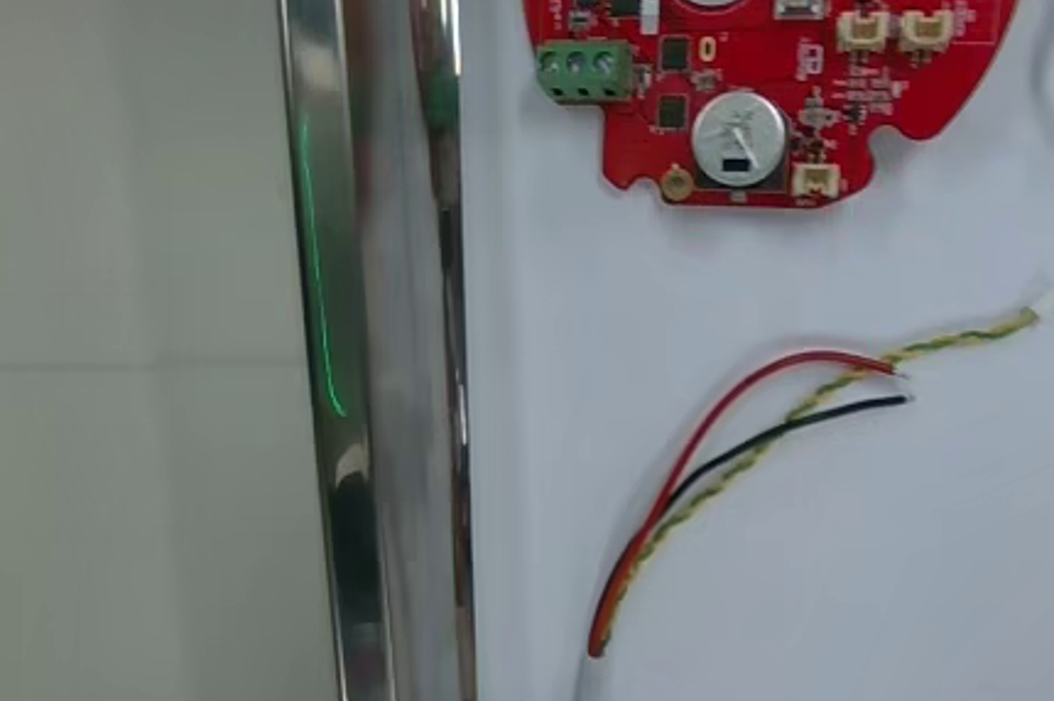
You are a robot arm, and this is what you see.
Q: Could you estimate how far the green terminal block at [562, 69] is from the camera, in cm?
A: Roughly 18.2 centimeters.
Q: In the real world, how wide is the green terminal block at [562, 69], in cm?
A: 1.1 centimeters or so.
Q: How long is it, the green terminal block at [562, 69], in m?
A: I'd guess 0.018 meters.
